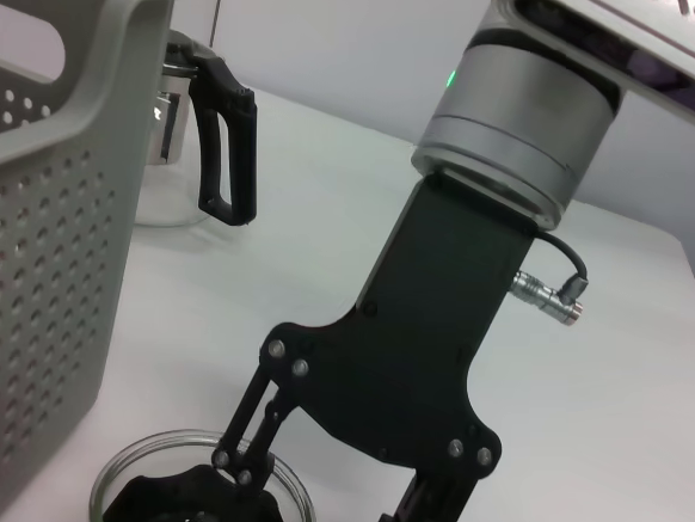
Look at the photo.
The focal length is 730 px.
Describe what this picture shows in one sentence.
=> A black robot gripper reaches over a clear glass container on a white table, with a grey perforated basket and a black-handled pot or jug on the left.
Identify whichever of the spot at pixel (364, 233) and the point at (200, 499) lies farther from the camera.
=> the spot at pixel (364, 233)
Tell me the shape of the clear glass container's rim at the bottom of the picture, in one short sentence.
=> The rim is round.
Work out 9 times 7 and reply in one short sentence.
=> 9 times 7 is 63.
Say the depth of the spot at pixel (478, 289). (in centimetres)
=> 23.2 centimeters
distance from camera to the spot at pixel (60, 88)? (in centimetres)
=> 31.0 centimeters
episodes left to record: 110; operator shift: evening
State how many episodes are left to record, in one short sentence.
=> There are 110 episodes left to record.
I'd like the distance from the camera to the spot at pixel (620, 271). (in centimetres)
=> 67.0 centimeters
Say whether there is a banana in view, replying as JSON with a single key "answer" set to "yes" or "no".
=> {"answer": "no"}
